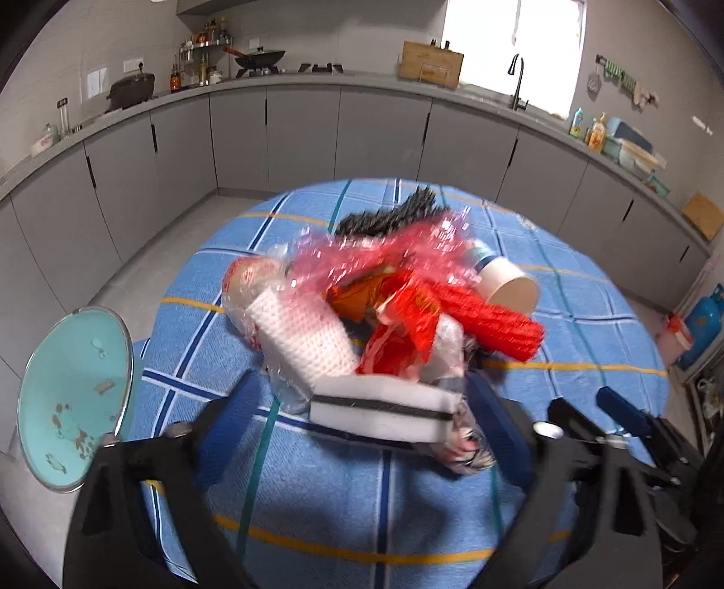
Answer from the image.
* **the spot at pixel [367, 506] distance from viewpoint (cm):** 13.1
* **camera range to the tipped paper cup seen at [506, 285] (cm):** 20.1
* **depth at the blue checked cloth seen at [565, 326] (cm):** 25.9
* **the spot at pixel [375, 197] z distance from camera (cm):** 39.7
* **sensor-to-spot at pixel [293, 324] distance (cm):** 15.6
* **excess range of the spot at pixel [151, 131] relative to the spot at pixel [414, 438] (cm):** 74.7
